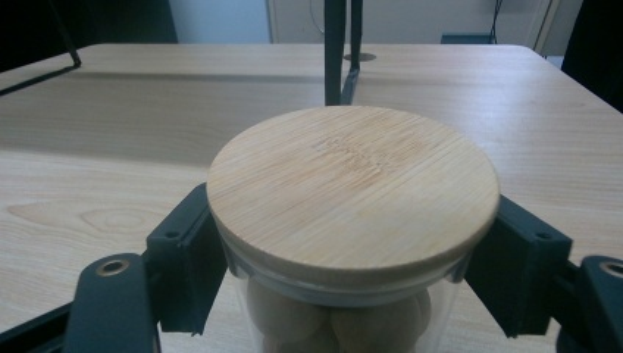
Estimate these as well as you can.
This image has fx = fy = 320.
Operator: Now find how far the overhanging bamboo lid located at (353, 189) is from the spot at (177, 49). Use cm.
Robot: About 65.4 centimeters apart.
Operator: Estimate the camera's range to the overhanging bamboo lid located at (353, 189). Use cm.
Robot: Somewhere near 6.6 centimeters.
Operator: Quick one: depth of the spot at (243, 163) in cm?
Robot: The depth is 7.5 centimeters.
